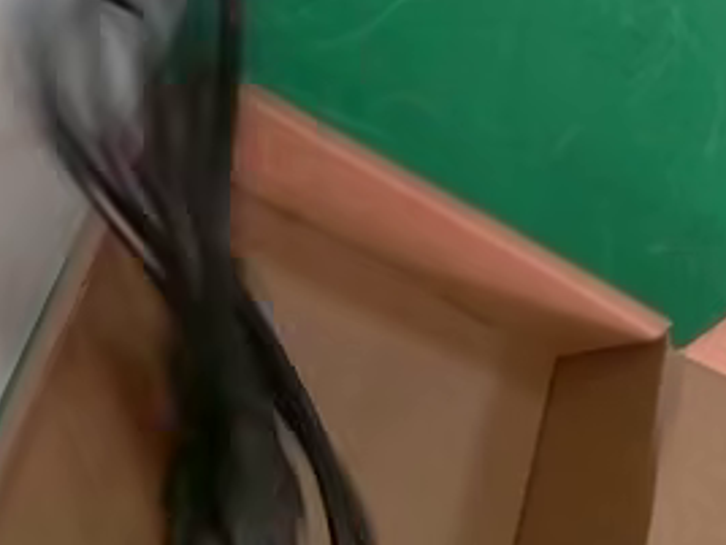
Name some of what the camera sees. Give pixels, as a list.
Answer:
- cord [196, 348]

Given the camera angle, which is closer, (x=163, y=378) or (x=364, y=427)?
(x=163, y=378)

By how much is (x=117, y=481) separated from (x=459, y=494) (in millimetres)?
117

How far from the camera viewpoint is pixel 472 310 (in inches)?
14.23

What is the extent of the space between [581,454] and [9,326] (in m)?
0.186

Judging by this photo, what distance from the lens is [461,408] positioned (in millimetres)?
358

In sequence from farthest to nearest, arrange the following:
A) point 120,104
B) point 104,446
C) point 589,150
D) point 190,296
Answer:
point 589,150, point 120,104, point 104,446, point 190,296

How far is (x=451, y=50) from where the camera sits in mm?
382

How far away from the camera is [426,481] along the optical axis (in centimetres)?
34.6

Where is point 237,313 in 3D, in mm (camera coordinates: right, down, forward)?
(-32, 10, 268)

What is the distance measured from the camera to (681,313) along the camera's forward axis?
16.68 inches

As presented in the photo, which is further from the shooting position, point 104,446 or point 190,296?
point 104,446

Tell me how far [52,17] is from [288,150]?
0.089 m

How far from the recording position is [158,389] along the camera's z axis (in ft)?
0.990

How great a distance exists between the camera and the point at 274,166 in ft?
0.987

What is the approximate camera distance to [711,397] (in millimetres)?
347

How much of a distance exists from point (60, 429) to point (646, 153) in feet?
0.849

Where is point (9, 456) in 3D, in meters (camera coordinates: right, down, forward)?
(-0.091, 0.047, 0.272)
